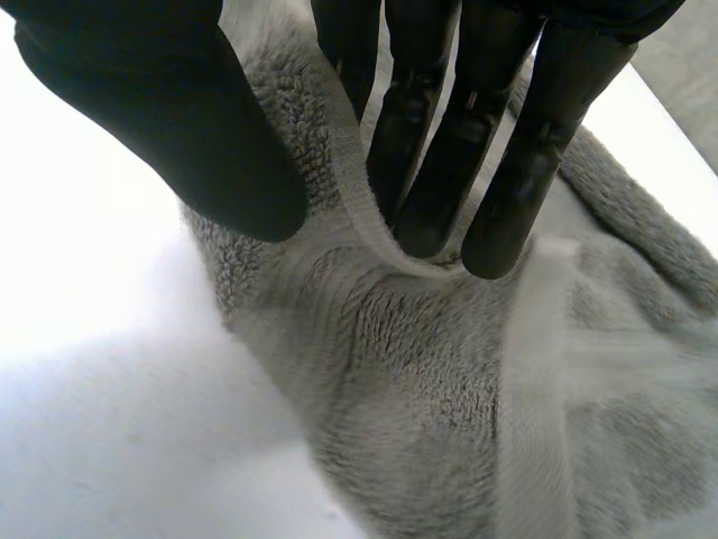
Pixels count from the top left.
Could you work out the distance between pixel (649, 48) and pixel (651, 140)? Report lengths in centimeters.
17.7 cm
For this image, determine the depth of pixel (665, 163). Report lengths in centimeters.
45.6 cm
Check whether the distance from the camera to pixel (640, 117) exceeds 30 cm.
yes
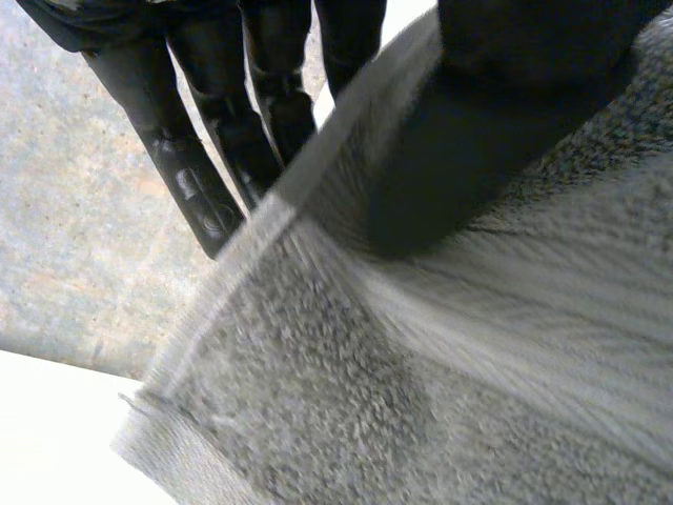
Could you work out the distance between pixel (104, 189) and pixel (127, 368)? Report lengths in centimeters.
24.3 cm
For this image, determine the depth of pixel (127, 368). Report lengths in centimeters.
56.2 cm
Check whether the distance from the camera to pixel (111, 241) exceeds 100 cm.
no
